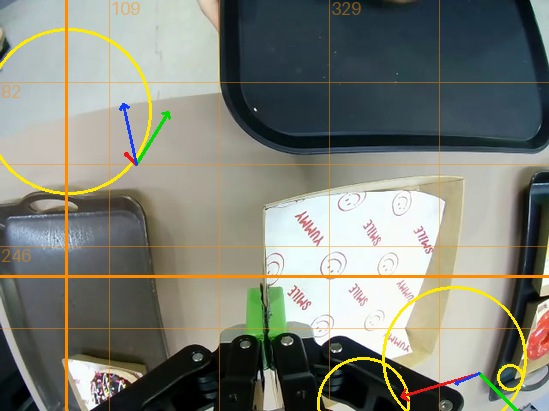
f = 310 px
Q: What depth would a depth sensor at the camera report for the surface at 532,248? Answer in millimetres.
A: 342 millimeters
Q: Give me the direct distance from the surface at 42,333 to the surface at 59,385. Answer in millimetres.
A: 107 millimeters
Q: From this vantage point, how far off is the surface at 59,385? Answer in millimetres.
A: 373 millimeters
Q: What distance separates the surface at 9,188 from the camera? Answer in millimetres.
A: 332 millimeters
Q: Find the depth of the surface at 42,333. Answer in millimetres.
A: 358 millimeters
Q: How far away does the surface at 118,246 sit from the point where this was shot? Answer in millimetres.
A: 339 millimeters
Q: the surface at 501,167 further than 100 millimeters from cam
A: yes
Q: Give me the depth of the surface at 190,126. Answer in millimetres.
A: 327 millimeters
